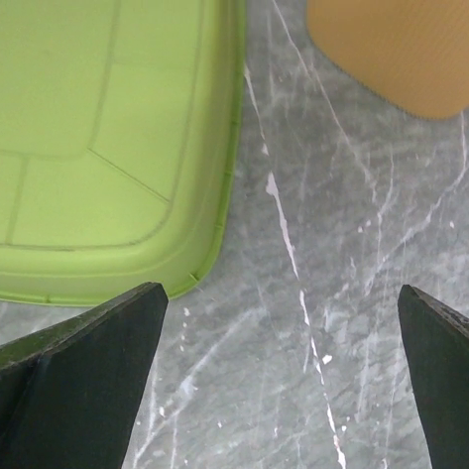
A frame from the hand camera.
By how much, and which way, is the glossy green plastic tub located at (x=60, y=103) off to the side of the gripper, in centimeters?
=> In the left-right direction, the glossy green plastic tub located at (x=60, y=103) is displaced from the claw by 16.7 cm to the left.
